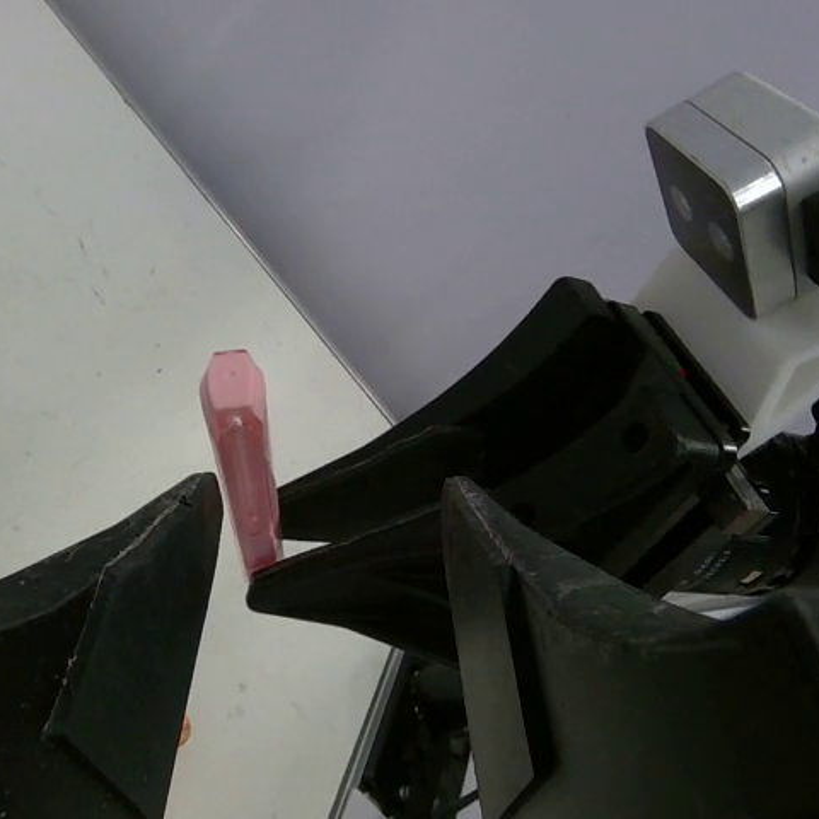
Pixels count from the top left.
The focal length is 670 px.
Moving straight along its axis, the tool tip reaches the level of the pink marker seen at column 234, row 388 after 0.016 m.
The pink marker is positioned to the gripper's left.
